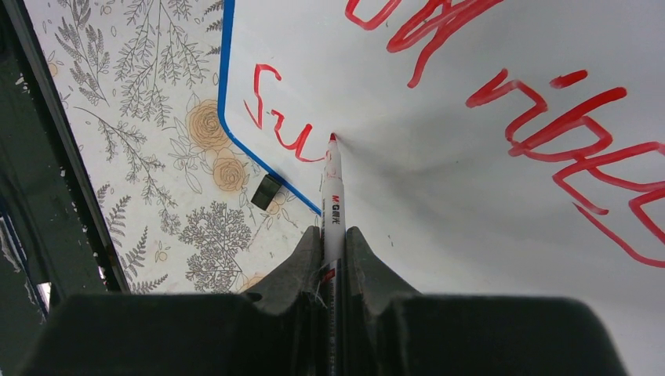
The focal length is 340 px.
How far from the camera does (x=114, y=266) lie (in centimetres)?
28.5

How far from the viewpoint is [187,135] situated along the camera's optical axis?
0.271m

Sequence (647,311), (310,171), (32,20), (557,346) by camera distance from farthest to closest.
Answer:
(32,20)
(310,171)
(647,311)
(557,346)

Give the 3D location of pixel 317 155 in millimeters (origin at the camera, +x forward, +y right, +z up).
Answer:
(203, -11, 22)

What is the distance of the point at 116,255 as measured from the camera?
0.284 metres

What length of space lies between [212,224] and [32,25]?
8.42 inches

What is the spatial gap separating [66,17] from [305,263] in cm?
31.1

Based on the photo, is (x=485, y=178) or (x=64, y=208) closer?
(x=485, y=178)

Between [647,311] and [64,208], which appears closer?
[647,311]

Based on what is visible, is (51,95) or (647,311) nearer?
(647,311)

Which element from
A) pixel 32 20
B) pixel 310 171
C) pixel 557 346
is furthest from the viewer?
pixel 32 20

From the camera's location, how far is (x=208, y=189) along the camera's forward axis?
0.899ft

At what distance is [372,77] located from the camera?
0.479 feet

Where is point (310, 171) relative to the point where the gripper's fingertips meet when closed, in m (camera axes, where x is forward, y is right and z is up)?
(0.068, -0.015, 0.032)

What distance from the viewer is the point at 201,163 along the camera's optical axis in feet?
0.893

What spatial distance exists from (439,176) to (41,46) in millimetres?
326

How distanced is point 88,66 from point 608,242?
357mm

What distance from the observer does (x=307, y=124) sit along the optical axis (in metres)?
0.191

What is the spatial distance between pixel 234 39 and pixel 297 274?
143mm

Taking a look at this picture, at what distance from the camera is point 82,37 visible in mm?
268

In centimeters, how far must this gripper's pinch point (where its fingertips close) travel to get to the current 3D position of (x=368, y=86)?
6.7

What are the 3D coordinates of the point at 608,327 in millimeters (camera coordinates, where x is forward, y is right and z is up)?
(160, 130, -64)

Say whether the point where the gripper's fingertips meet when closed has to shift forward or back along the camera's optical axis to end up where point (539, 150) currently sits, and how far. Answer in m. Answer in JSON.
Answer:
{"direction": "back", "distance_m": 0.024}

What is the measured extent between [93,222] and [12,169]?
80 millimetres

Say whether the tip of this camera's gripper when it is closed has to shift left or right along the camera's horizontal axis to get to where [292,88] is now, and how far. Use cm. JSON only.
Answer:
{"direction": "left", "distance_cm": 2.2}

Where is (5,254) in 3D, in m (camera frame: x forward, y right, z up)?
(0.284, -0.279, -0.053)

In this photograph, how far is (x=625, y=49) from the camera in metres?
0.094
